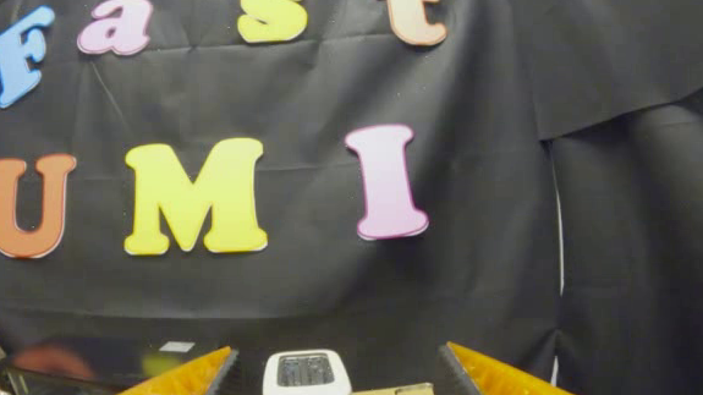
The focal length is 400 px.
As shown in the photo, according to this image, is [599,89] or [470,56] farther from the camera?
[470,56]

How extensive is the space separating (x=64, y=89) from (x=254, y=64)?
21.49 inches

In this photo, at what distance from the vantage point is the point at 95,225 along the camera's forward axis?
2.661 ft

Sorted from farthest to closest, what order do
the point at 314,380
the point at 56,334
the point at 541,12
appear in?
the point at 541,12 > the point at 56,334 > the point at 314,380

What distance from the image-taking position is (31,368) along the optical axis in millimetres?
400

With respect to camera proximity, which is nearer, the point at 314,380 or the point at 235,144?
the point at 314,380

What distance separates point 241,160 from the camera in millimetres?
904

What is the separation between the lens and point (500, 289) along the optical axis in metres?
0.946

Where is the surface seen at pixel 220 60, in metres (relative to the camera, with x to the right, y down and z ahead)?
(-0.330, -0.401, 0.913)

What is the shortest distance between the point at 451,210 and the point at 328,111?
0.413m

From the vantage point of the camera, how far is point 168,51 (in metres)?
0.891

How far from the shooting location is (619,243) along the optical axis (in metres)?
0.759

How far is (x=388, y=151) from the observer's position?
94.7 cm

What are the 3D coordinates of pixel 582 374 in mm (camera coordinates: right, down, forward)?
(632, 532, 819)

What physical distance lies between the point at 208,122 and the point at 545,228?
3.061ft

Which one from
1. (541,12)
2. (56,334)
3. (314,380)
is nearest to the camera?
(314,380)

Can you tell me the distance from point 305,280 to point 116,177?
1.784 ft

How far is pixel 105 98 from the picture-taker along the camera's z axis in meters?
0.852

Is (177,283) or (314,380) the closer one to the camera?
(314,380)

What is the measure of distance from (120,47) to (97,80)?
0.122m

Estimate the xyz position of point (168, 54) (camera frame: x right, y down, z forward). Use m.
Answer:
(-0.476, -0.431, 0.891)

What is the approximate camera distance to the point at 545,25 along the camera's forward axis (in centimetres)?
90.5

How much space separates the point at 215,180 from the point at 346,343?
54.0 cm
